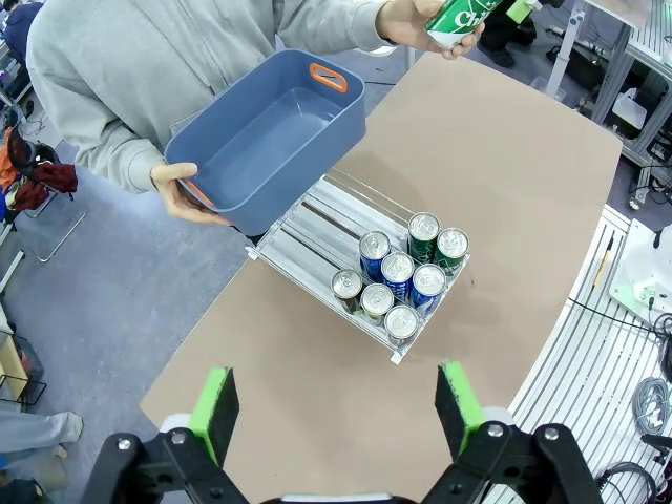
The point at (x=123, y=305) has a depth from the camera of 1.80m.
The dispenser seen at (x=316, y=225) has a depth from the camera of 0.78m.
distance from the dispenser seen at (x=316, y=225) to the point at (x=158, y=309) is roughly 1.35m
